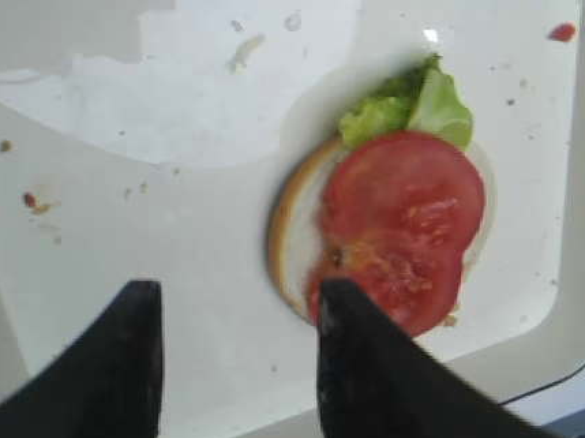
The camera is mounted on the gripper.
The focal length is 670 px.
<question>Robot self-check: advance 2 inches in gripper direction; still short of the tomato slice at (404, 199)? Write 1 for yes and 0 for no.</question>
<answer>1</answer>
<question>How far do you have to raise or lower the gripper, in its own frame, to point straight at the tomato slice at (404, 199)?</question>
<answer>down 0.9 inches</answer>
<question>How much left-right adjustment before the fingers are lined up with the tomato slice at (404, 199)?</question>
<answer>right 2.3 inches</answer>
